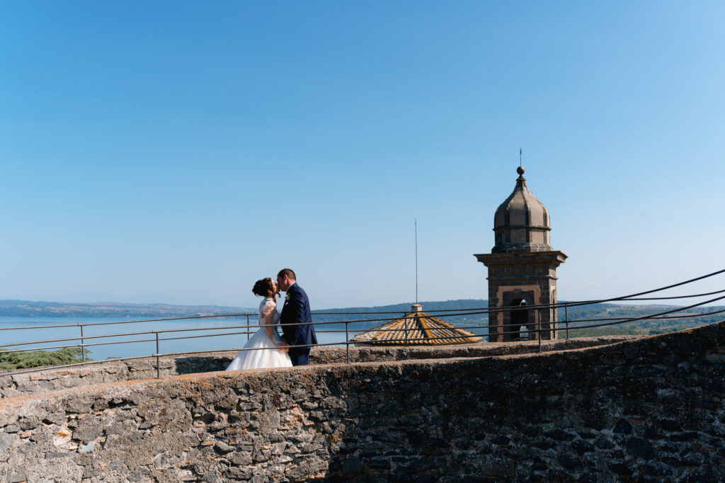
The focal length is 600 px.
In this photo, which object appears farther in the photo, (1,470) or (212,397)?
(212,397)

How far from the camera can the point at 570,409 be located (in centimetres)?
686

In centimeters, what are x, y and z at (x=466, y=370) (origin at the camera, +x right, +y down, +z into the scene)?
(126, 156, 721)

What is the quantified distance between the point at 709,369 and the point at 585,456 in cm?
164

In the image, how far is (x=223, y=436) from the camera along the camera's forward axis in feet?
22.5

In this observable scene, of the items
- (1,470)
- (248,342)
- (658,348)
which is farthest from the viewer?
(248,342)

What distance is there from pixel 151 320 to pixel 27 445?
3476mm

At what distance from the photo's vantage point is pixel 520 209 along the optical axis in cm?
1881

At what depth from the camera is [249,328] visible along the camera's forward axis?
31.2 ft

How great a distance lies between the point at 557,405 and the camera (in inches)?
272

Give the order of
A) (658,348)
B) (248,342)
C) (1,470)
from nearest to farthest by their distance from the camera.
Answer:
(1,470), (658,348), (248,342)

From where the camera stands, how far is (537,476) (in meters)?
6.89

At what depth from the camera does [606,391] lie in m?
6.77

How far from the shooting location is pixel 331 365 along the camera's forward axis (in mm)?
7359

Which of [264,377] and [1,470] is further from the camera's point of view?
[264,377]

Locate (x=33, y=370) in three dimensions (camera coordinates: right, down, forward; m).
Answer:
(-4.19, 1.65, 7.59)

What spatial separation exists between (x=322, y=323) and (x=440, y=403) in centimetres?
174

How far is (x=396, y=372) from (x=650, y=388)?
2865mm

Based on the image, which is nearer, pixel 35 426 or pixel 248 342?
pixel 35 426

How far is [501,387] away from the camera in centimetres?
712

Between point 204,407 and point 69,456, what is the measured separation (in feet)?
4.65

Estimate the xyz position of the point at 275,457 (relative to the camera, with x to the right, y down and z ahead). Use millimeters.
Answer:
(-1014, 2522, 6969)

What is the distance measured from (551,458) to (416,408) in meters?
1.64
